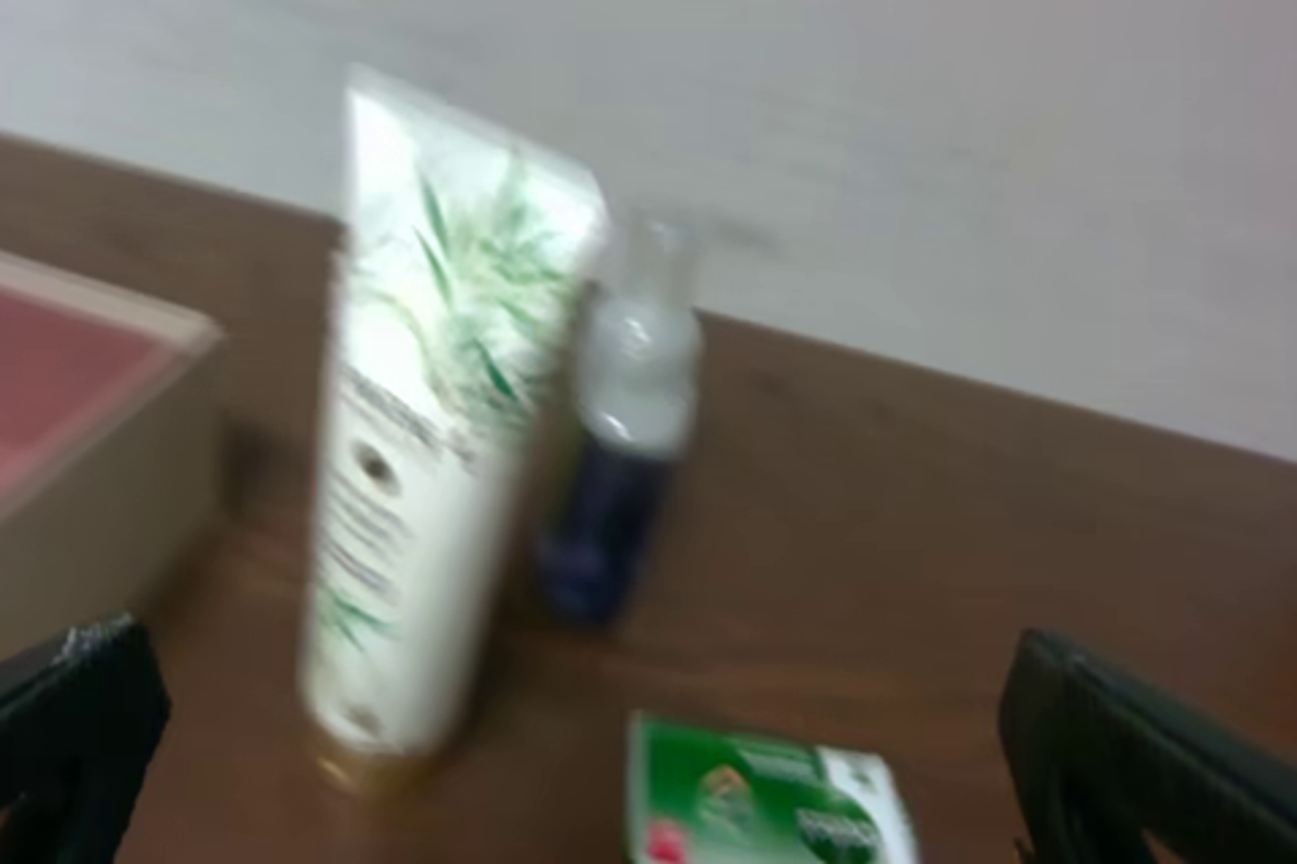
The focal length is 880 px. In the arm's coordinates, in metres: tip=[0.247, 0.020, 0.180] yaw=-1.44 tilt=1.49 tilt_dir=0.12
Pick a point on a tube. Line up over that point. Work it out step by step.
Tube: at (477, 215)
Going straight down, the gripper lands: below the picture
Error right in the picture ≈ -0.023 m
Error up in the picture ≈ 0.112 m
Picture right, in the arm's axes = (cos(yaw), sin(yaw)) = (cos(-1.44), sin(-1.44)) = (0.130, -0.991)
Picture up, in the arm's axes = (-sin(yaw), cos(yaw)) = (0.991, 0.130)
Move = error right × picture right + error up × picture up = -0.023 × (0.130, -0.991) + 0.112 × (0.991, 0.130) = (0.108, 0.037) m
Goal = tip + move = (0.247, 0.020) + (0.108, 0.037) = (0.355, 0.057) m
Length of the move = √(0.108² + 0.037²) = 0.114 m
Lined up before the move (within 0.02 m)? 0.114 ≥ 0.02, so no
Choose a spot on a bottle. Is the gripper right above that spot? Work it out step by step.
Bottle: at (640, 353)
Going straight down, the gripper lands: below the picture
Error right in the picture ≈ 0.032 m
Error up in the picture ≈ 0.205 m
Picture right, in the arm's axes = (cos(yaw), sin(yaw)) = (cos(-1.44), sin(-1.44)) = (0.130, -0.991)
Picture up, in the arm's axes = (-sin(yaw), cos(yaw)) = (0.991, 0.130)
Move = error right × picture right + error up × picture up = 0.032 × (0.130, -0.991) + 0.205 × (0.991, 0.130) = (0.207, -0.005) m
Goal = tip + move = (0.247, 0.020) + (0.207, -0.005) = (0.454, 0.015) m
Length of the move = √(0.207² + (-0.005)²) = 0.207 m
Lined up (within 0.02 m)? 0.207 ≥ 0.02, so no
